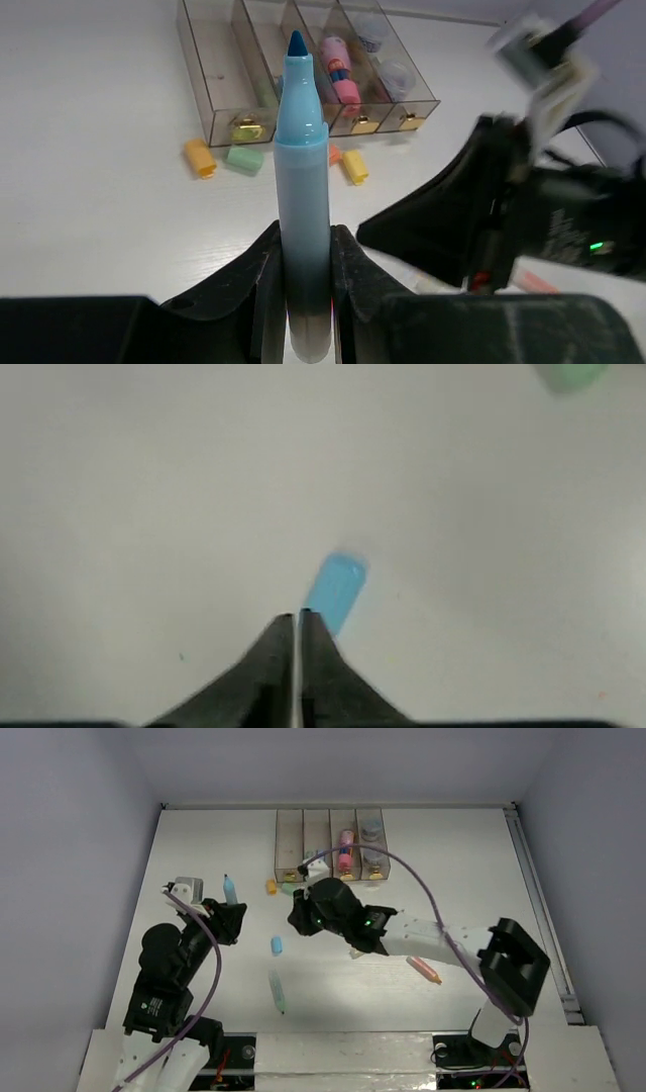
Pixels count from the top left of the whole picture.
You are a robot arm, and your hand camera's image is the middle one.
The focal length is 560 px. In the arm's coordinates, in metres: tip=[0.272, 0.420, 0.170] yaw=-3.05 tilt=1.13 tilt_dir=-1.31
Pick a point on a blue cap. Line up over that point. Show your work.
Blue cap: pixel (334, 593)
Going straight down, the gripper lands at: (410, 652)
Error right in the picture ≈ -0.036 m
Error up in the picture ≈ 0.032 m
Picture right, in the arm's axes = (cos(yaw), sin(yaw)) = (cos(-3.05), sin(-3.05)) = (-0.996, -0.091)
Picture up, in the arm's axes = (-sin(yaw), cos(yaw)) = (0.091, -0.996)
Move = error right · picture right + error up · picture up = -0.036 · (-0.996, -0.091) + 0.032 · (0.091, -0.996) = (0.039, -0.029) m
Target = tip + move = (0.272, 0.420) + (0.039, -0.029) = (0.311, 0.391) m
Distance to move = √(0.039² + (-0.029)²) = 0.049 m
Lined up before the move (within 0.02 m)? 0.049 ≥ 0.02, so no
